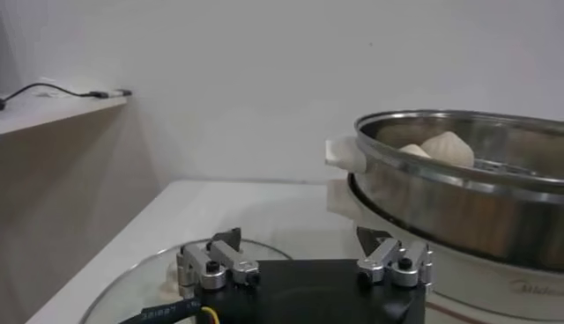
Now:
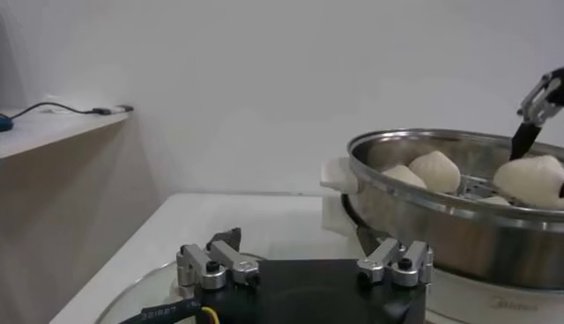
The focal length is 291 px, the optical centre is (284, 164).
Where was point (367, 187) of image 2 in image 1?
[377, 166]
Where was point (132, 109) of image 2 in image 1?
[130, 94]
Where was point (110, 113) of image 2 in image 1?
[107, 96]
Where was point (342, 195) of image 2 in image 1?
[349, 176]
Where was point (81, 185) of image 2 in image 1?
[80, 172]
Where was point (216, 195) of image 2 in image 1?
[217, 182]
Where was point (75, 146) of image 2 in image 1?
[73, 132]
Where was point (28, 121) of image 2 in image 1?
[23, 103]
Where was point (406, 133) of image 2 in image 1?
[418, 114]
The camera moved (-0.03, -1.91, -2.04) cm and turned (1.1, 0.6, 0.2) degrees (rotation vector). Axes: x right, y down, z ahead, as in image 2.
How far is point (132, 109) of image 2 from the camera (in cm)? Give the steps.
In image 1: (130, 94)
Lens distortion: small
Without the rotation = (130, 94) rotated by (-1.1, -0.6, -0.2) degrees = (127, 100)
Shift in y = 100 - 109 = -9 px, too small to triangulate
Depth: about 69.1 cm
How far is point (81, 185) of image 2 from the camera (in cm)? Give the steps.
In image 1: (80, 172)
Lens distortion: small
Without the rotation = (80, 172) rotated by (-1.1, -0.6, -0.2) degrees = (75, 178)
Shift in y = 178 - 185 = -7 px, too small to triangulate
Depth: about 76.7 cm
